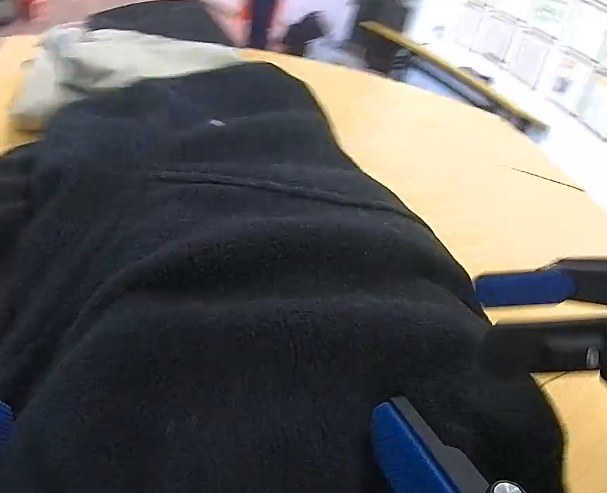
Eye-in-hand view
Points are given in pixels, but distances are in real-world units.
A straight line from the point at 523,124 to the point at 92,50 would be 233.2 cm long.
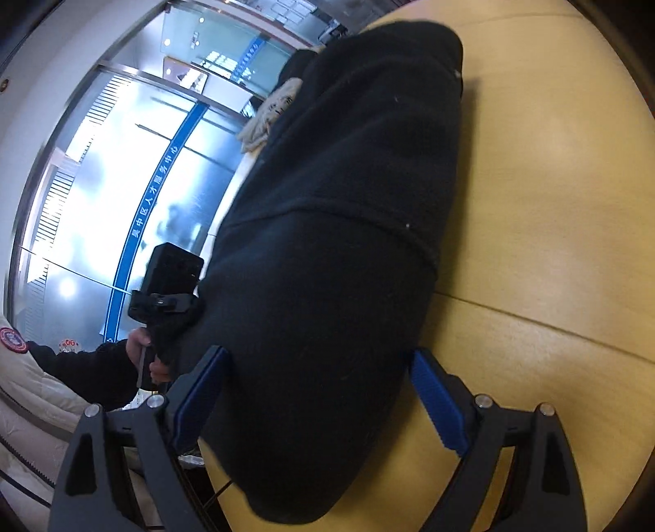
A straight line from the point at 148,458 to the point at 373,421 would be 9.7 cm long.
